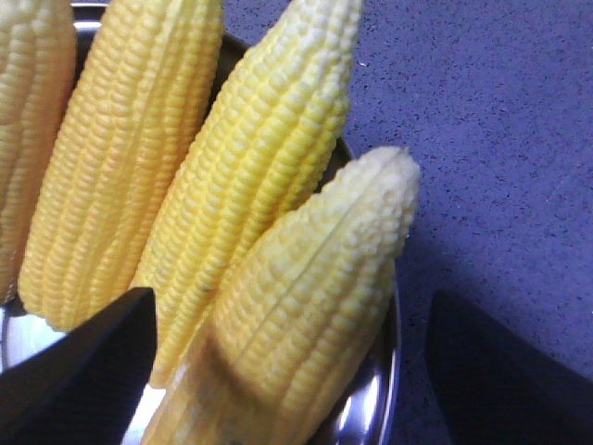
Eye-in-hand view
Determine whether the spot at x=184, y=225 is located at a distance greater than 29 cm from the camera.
no
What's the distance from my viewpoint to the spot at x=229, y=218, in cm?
~14 cm
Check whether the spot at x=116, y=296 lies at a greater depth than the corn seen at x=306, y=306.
yes
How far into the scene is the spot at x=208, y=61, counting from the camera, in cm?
~16 cm
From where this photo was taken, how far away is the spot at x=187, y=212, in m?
~0.15 m
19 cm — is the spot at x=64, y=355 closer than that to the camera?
yes
